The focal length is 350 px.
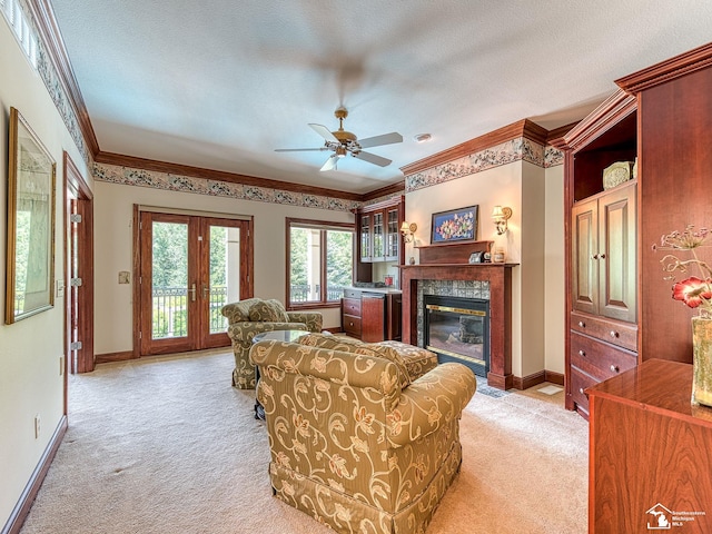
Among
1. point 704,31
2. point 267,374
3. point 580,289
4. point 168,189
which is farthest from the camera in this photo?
point 168,189

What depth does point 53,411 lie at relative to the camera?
2414mm

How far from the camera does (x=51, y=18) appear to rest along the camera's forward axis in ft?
6.68

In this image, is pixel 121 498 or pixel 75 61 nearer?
pixel 121 498

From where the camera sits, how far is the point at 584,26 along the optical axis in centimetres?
211

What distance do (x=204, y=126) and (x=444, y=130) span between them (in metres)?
2.55

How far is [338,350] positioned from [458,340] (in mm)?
3098

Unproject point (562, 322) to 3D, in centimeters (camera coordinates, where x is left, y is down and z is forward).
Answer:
(-222, 59, 373)

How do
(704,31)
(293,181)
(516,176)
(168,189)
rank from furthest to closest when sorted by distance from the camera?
(293,181) > (168,189) > (516,176) > (704,31)

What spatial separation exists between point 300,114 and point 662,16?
2654 mm

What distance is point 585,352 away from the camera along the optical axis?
2.87 meters

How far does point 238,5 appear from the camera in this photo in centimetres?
196

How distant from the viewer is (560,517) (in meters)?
1.74

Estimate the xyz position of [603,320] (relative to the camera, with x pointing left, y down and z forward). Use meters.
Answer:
(-1.87, 0.41, 2.62)

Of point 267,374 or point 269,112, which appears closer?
point 267,374

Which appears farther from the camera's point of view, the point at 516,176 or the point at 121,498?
the point at 516,176

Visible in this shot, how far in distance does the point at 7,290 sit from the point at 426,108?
3.19m

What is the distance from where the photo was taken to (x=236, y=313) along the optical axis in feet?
11.8

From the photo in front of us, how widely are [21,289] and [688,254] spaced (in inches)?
137

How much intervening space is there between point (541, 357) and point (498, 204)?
1.77 meters

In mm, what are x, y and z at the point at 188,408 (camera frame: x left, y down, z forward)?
(1497, 1268, 3102)

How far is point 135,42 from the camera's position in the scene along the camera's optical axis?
2.29 meters

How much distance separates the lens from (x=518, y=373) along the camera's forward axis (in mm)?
3660
